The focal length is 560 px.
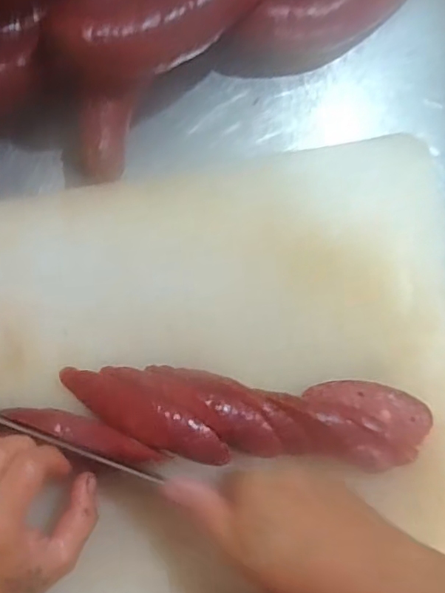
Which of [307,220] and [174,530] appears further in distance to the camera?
[307,220]

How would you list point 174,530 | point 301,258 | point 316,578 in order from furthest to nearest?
point 301,258 > point 174,530 > point 316,578

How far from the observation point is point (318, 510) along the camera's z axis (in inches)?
11.42

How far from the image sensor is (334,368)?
0.40m

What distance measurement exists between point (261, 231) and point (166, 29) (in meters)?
0.14

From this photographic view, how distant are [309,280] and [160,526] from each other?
193mm

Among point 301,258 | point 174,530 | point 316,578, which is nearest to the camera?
point 316,578

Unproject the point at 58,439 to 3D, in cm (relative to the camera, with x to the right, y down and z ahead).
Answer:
(-9.9, 8.6, 31.5)

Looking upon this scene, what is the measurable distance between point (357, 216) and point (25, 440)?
0.27 m

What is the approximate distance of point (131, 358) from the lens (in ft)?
1.24

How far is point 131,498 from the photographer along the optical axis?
1.151ft

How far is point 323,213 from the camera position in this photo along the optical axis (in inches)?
16.65

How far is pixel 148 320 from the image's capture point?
0.39 metres

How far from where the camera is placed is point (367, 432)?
353mm

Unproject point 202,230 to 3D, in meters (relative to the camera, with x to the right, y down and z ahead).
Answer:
(-0.017, -0.040, 0.408)

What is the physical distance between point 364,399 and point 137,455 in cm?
15.1

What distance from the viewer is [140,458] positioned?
33.2 centimetres

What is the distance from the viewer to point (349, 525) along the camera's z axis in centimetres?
28.2

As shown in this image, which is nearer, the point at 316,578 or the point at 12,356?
the point at 316,578

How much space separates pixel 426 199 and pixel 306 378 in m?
0.14

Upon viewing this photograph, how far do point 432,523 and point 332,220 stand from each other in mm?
214

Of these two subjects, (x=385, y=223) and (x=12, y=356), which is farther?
(x=385, y=223)

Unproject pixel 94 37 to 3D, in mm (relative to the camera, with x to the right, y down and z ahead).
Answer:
(-83, -153, 378)
